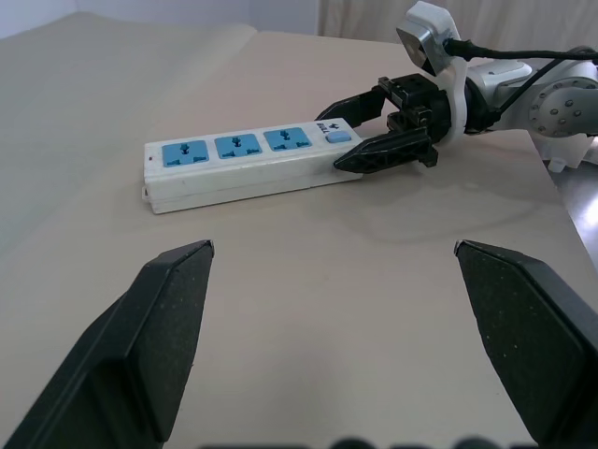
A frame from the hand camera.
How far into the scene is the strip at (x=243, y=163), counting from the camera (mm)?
Somewhere near 287 mm.
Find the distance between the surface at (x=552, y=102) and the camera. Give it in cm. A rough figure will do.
About 29 cm.
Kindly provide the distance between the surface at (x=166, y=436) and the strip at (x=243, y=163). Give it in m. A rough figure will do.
0.24 m or so.
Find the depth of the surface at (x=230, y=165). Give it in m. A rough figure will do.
I'd say 0.29 m.
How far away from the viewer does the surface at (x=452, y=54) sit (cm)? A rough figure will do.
28 cm from the camera.
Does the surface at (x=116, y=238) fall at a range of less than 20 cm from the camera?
No.
